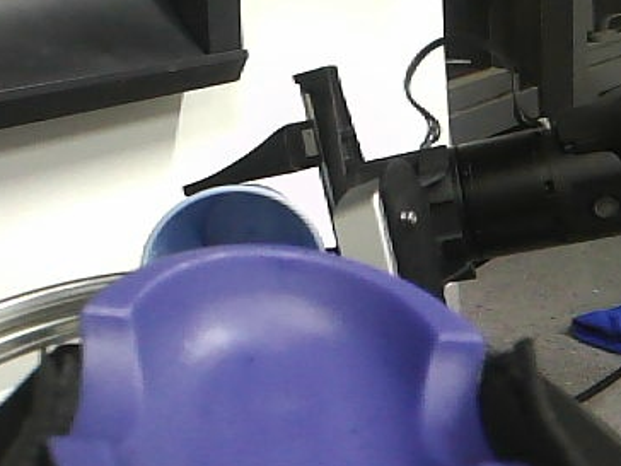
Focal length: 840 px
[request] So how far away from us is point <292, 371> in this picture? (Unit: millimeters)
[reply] It's roughly 118 mm from the lens.
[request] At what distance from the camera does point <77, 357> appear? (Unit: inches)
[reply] Roughly 4.3 in.
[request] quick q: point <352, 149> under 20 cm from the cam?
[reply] No.
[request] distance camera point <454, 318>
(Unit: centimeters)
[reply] Its depth is about 12.4 cm.
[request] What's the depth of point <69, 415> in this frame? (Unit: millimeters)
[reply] I'd estimate 100 mm.
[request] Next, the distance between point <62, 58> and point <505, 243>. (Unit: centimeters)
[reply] Estimated: 29.2 cm.
